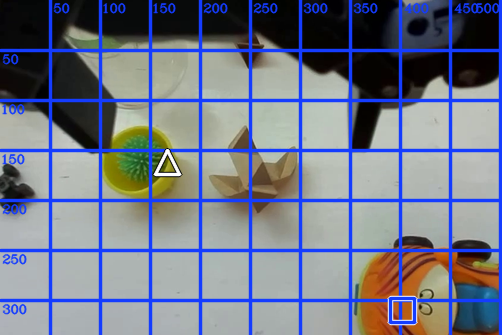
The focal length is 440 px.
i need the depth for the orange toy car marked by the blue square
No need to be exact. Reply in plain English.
Seen from the camera, the orange toy car marked by the blue square lies at a depth of 273 mm.
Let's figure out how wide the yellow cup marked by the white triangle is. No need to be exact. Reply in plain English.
The physical width of the yellow cup marked by the white triangle comes out to 56 mm.
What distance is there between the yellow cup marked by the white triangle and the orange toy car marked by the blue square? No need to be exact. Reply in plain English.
The 3D distance between the yellow cup marked by the white triangle and the orange toy car marked by the blue square comes to 212 mm.
